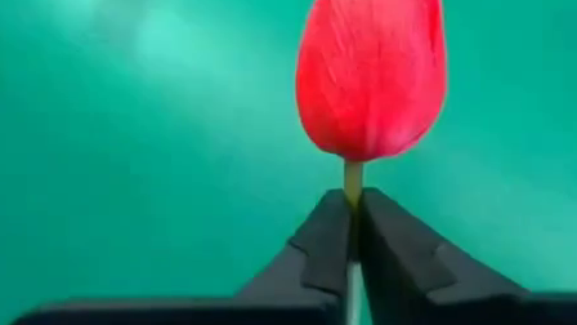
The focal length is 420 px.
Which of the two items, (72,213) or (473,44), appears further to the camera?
(72,213)

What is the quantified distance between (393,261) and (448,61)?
14.5 centimetres

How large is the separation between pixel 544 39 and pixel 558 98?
0.094 ft

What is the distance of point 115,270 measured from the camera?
218 mm

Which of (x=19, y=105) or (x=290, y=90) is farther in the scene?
(x=19, y=105)

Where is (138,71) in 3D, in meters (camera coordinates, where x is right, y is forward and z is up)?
(-0.086, 0.242, 0.052)

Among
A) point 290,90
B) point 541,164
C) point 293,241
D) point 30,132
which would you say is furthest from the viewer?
point 30,132

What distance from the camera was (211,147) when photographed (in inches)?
8.50

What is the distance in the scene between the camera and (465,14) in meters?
0.189

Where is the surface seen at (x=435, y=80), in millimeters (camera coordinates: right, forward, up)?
(34, 93, 19)

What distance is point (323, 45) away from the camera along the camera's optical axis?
9.2 cm

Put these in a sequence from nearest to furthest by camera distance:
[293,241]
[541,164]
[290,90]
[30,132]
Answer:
[293,241] < [541,164] < [290,90] < [30,132]

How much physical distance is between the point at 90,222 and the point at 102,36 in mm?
112

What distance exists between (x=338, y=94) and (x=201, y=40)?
163 millimetres

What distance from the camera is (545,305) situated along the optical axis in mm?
37

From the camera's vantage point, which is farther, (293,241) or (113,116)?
(113,116)

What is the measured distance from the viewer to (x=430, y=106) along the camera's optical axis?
94 millimetres

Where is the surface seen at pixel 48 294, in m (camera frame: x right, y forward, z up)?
(-0.124, 0.227, -0.068)

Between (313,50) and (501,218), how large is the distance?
0.393ft

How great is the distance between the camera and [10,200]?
24.9 cm

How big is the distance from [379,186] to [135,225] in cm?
12.5

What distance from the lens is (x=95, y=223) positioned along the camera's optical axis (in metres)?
0.228

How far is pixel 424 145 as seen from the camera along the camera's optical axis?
18.3 cm
